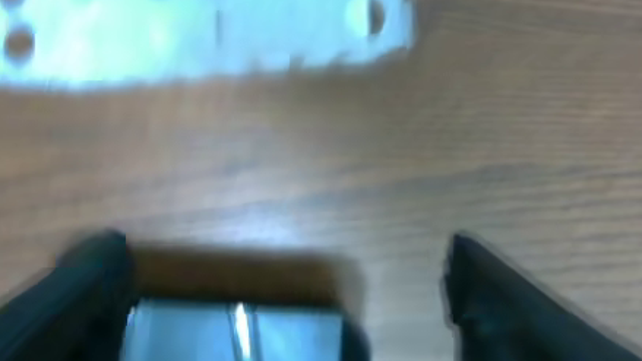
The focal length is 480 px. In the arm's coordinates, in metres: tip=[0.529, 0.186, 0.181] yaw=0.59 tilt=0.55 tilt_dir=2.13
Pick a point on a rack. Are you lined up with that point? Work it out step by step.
Rack: pixel (187, 0)
Going straight down, the gripper lands at: (283, 182)
Gap right in the picture ≈ -0.044 m
Gap up in the picture ≈ 0.084 m
Picture right, in the arm's axes = (cos(yaw), sin(yaw)) = (cos(0.59), sin(0.59)) = (0.831, 0.556)
Picture up, in the arm's axes = (-sin(yaw), cos(yaw)) = (-0.556, 0.831)
Move = gap right * picture right + gap up * picture up = -0.044 * (0.831, 0.556) + 0.084 * (-0.556, 0.831) = (-0.083, 0.045) m
Goal = tip + move = (0.529, 0.186) + (-0.083, 0.045) = (0.446, 0.231) m
Distance to move = sqrt((-0.083)^2 + 0.045^2) = 0.094 m
Lined up (within 0.02 m)? 0.094 >= 0.02, so no
